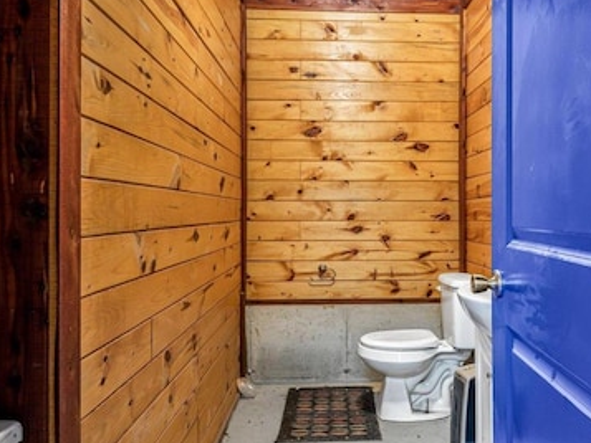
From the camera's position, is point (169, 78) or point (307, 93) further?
point (307, 93)

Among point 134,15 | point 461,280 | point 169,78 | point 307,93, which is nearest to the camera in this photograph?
point 134,15

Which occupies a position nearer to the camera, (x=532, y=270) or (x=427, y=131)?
(x=532, y=270)

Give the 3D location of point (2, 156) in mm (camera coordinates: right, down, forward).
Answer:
(-546, -123, 1064)

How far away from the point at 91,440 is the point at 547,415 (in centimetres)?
93

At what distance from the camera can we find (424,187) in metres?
3.45

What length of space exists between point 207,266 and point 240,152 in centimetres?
116

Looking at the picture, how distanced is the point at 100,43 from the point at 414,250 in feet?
8.52

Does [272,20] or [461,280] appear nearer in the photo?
[461,280]

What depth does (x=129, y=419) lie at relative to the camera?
1.41m

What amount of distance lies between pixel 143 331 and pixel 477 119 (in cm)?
238

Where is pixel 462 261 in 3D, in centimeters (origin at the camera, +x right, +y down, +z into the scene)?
(111, 27, 339)

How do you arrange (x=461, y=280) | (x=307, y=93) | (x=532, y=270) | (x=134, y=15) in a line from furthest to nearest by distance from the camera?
(x=307, y=93) → (x=461, y=280) → (x=134, y=15) → (x=532, y=270)

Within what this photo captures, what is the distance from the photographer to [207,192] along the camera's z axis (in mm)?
2417

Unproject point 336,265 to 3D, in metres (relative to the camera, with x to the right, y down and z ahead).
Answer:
(0.28, 0.29, 3.48)

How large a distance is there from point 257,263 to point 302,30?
155 cm

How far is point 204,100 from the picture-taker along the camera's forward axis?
2349 mm

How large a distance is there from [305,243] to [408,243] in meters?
0.68

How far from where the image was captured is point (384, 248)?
347 cm

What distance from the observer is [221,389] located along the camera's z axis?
271 centimetres

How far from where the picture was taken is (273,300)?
3.51 m

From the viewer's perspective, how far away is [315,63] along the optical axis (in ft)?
11.4

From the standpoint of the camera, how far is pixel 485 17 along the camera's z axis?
116 inches
